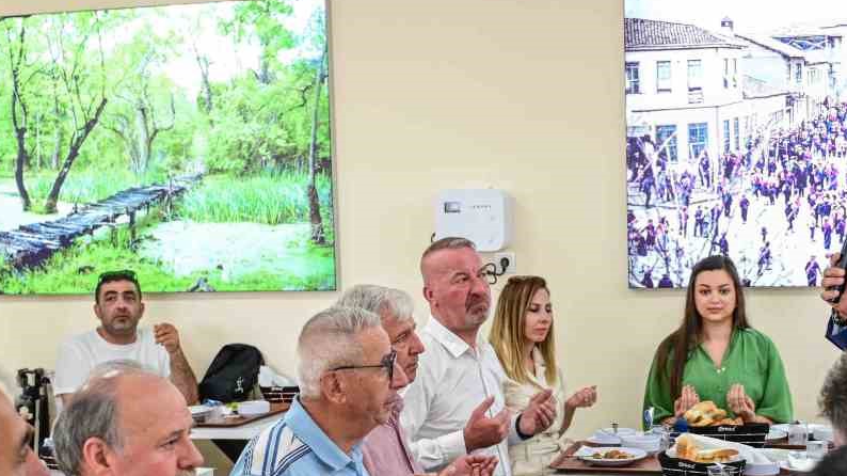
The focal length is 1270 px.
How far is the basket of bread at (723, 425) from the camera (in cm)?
470.3
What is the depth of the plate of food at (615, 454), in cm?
427.0
